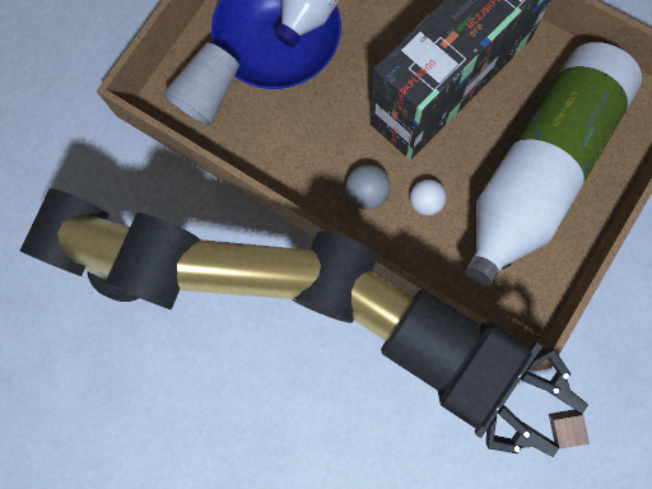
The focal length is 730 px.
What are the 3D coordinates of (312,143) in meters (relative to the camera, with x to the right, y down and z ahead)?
(-0.017, -0.126, 0.908)

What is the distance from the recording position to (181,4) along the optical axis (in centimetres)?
90.6

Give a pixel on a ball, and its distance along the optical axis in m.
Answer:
(368, 186), 0.839 m

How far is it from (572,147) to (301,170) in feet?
1.039

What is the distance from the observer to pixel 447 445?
0.827 m

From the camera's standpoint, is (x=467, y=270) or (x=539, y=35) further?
(x=539, y=35)

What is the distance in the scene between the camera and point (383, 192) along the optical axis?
2.780 ft

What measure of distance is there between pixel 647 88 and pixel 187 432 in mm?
694

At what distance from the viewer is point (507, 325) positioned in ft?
2.793

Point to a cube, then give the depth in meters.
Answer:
[568,428], 0.624 meters

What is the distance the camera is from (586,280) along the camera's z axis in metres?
0.817

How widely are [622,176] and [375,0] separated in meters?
0.379

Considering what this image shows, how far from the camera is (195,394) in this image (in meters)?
0.849

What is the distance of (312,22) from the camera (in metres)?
0.862

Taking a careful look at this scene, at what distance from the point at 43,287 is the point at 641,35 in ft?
2.520

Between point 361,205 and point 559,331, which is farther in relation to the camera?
point 361,205

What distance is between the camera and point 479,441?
82.7 cm

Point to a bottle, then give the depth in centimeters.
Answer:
(552, 157), 77.0 centimeters

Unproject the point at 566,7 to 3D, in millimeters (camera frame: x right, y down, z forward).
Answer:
(289, -286, 886)
